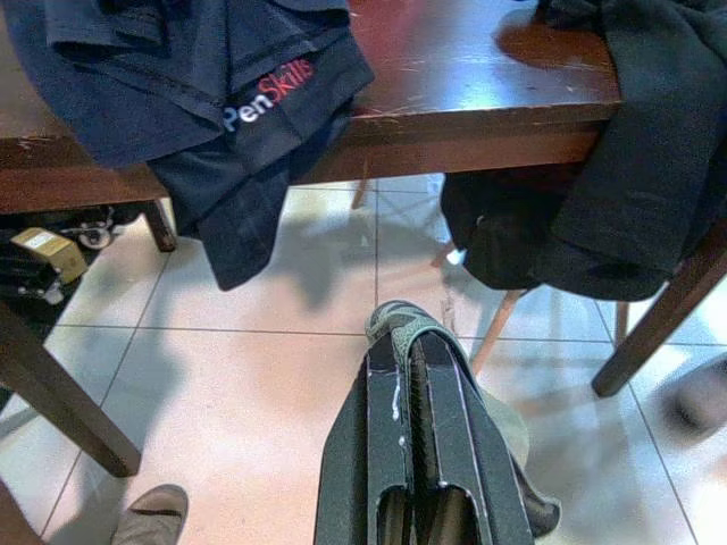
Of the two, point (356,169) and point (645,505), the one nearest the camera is point (356,169).
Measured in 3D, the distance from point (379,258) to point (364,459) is 106.7 cm.
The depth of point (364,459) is 7.1 cm.
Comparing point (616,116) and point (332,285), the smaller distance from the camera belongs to point (616,116).
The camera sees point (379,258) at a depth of 113.4 cm.
